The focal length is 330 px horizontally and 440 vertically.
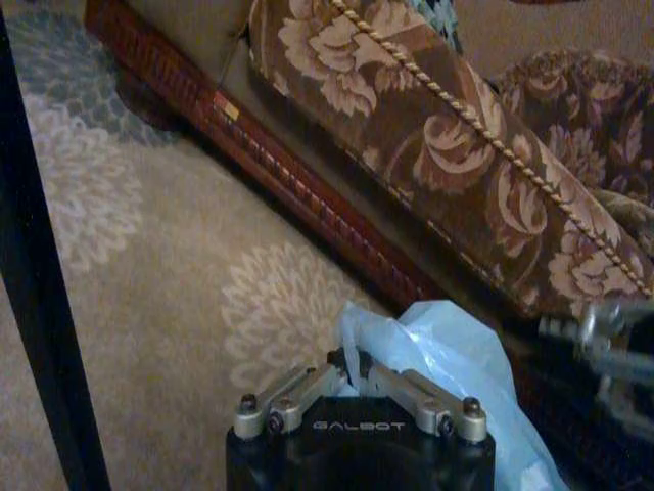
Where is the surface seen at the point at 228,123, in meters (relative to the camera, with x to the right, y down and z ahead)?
(-0.218, -0.199, 0.703)

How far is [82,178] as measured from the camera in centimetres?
57.3

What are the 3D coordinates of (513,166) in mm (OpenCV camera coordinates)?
(334, -113, 607)

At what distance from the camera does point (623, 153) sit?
1.176 meters

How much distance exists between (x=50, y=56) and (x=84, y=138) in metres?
0.192

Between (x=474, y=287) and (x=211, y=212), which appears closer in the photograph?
(x=211, y=212)

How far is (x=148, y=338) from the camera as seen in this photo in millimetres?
494

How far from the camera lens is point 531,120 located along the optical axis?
3.700ft

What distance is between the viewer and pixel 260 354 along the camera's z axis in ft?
1.953

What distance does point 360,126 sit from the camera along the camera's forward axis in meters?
0.596

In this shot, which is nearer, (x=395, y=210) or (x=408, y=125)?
(x=408, y=125)

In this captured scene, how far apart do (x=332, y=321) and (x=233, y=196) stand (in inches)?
12.77

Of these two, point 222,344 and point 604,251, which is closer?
point 222,344

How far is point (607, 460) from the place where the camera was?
94.0 cm

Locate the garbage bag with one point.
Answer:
(460,358)

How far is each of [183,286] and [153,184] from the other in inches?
7.85

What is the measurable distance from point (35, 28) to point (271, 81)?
0.544 m

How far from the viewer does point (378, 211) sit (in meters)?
0.753
